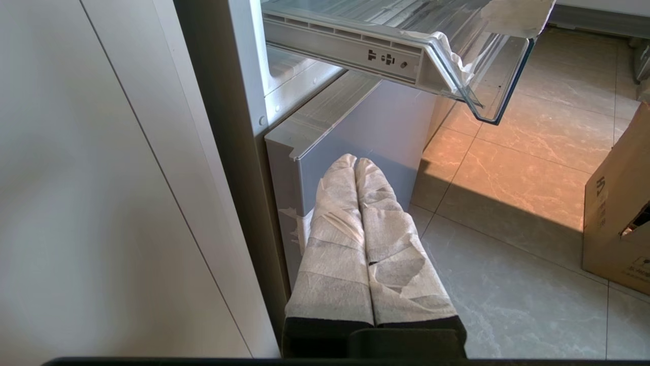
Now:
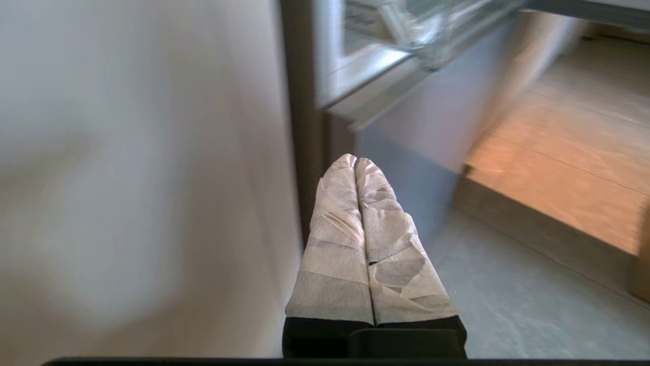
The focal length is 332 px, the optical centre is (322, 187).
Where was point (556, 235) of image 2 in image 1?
[513, 221]
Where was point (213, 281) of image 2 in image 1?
[155, 340]
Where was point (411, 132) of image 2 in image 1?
[361, 146]
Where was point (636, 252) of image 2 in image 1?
[584, 229]
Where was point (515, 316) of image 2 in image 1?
[484, 307]
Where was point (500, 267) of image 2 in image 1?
[465, 260]
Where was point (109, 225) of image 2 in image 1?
out of view
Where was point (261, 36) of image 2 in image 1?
[170, 66]
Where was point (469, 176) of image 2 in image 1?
[427, 171]
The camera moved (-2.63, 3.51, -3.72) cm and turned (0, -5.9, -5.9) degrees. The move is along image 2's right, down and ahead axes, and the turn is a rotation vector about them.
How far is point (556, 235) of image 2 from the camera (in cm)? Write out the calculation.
In image 1: (513, 221)
Lens distortion: small
Without the rotation = (513, 221) rotated by (0, 5.9, 5.9) degrees = (557, 246)
Parallax in y = 246 − 235 = 11 px
Pixels from centre = 246 − 187 = 59 px
Depth = (focal length × move down − pixels from centre × move ahead) ÷ parallax = (332 × 3.51 − 59 × (-3.72)) ÷ 11 = (1165.32 − (-219.48)) ÷ 11 = 1384.8 ÷ 11 = 125.9 cm
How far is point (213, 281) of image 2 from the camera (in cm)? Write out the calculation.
In image 1: (155, 340)
Lens distortion: small
Without the rotation = (155, 340) rotated by (0, 5.9, 5.9) degrees = (182, 317)
Parallax in y = 317 − 281 = 36 px
Pixels from centre = 317 − 187 = 130 px
Depth = (focal length × move down − pixels from centre × move ahead) ÷ parallax = (332 × 3.51 − 130 × (-3.72)) ÷ 36 = (1165.32 − (-483.6)) ÷ 36 = 1648.92 ÷ 36 = 45.8 cm
